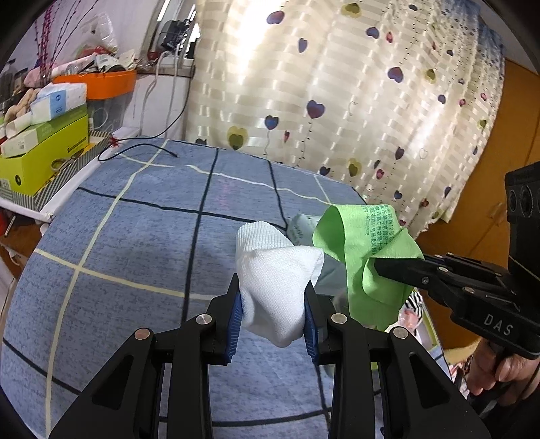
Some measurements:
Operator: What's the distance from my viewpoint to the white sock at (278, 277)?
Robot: about 96 mm
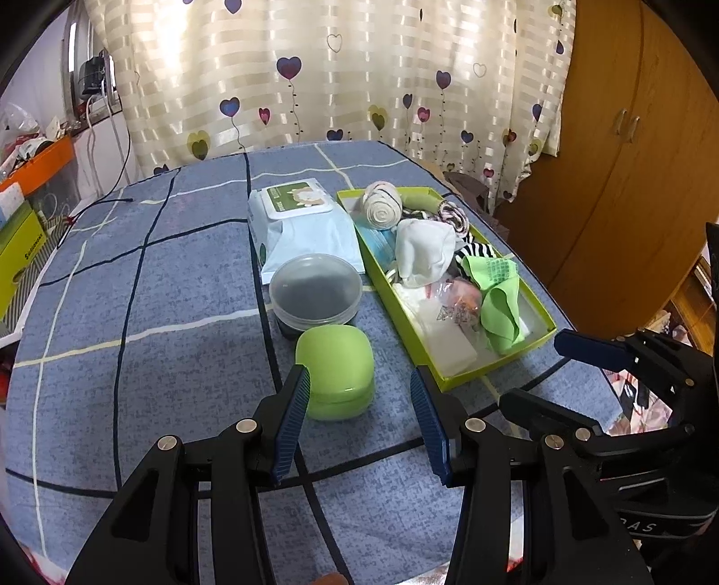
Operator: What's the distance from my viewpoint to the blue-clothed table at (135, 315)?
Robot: about 230 mm
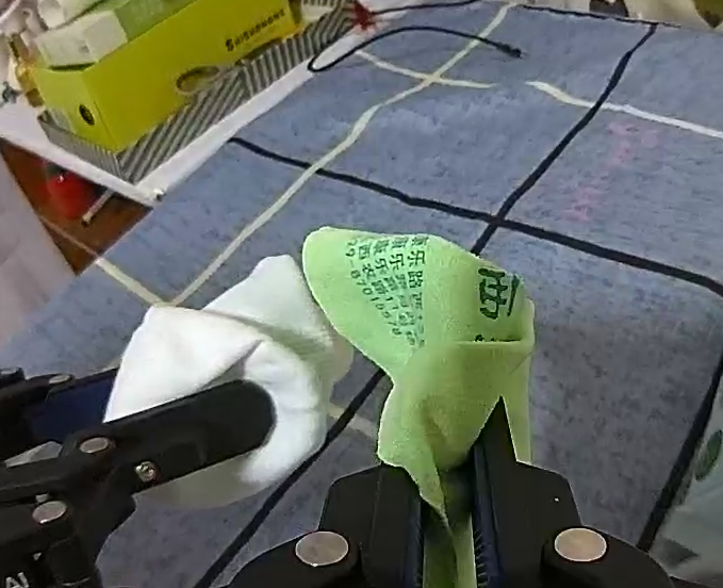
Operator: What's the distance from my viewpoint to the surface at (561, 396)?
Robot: about 315 mm
